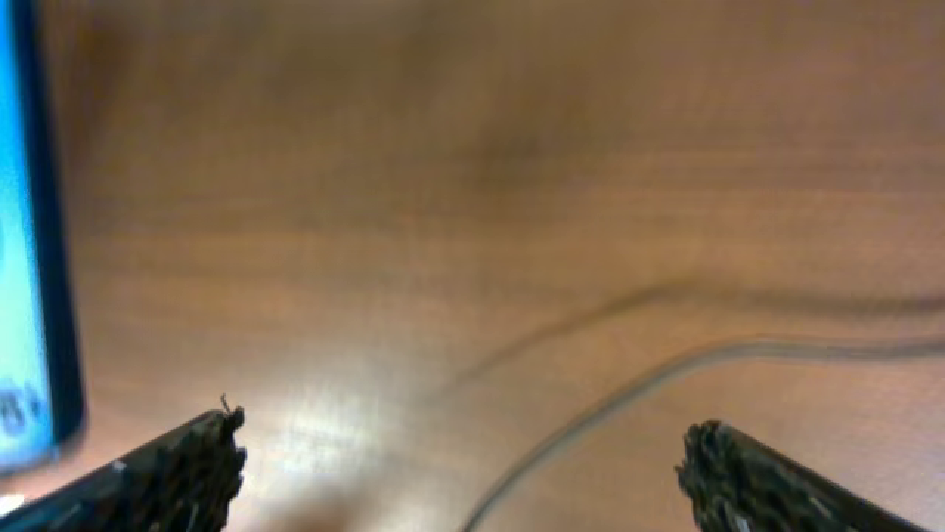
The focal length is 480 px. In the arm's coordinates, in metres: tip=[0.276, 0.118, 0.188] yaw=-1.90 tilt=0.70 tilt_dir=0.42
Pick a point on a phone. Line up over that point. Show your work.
Phone: at (40, 379)
Going straight down, the gripper lands at: (648, 349)
Gap right in the picture ≈ -0.092 m
Gap up in the picture ≈ 0.009 m (measured parallel to the ground, though from here the point appears below the landing spot)
Picture right, in the arm's axes = (cos(yaw), sin(yaw)) = (cos(-1.90), sin(-1.90)) = (-0.323, -0.946)
Picture up, in the arm's axes = (-sin(yaw), cos(yaw)) = (0.946, -0.323)
Move = gap right * picture right + gap up * picture up = -0.092 * (-0.323, -0.946) + 0.009 * (0.946, -0.323) = (0.038, 0.084) m
Goal = tip + move = (0.276, 0.118) + (0.038, 0.084) = (0.314, 0.202) m
Distance to move = sqrt(0.038^2 + 0.084^2) = 0.092 m
Already lined up (within 0.02 m)? 0.092 >= 0.02, so no
